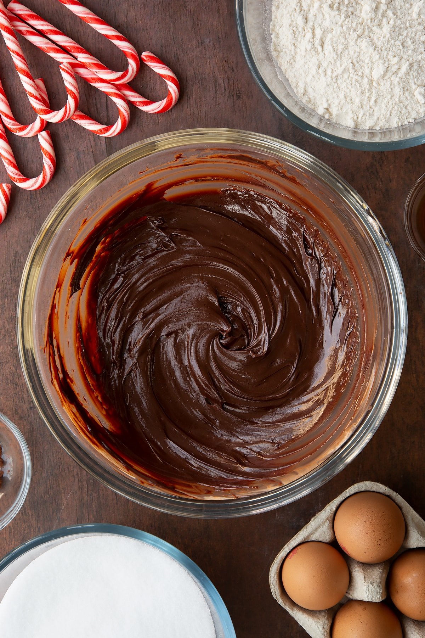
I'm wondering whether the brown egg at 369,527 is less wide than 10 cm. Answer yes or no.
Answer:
yes
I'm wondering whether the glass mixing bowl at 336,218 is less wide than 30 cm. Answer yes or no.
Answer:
yes
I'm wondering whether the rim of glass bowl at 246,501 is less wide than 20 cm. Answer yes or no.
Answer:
no
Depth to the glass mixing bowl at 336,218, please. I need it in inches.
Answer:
Its depth is about 13.3 in.
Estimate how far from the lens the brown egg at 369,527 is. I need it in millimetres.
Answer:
It's about 319 mm away.
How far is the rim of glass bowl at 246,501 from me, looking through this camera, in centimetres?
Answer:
32.4 cm, roughly.
